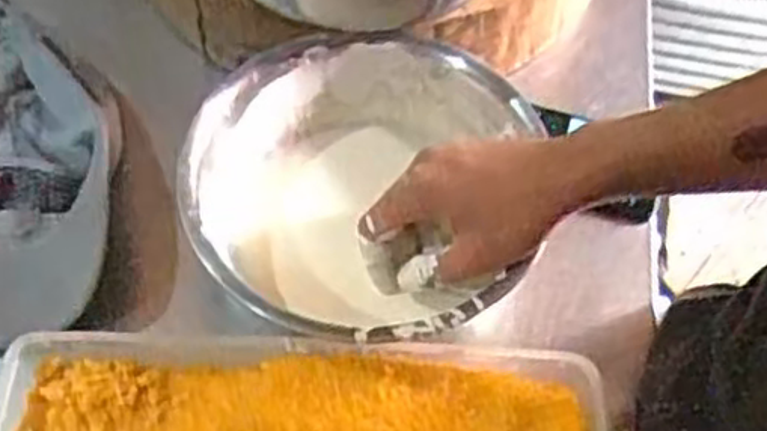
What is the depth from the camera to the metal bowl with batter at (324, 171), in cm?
64.0
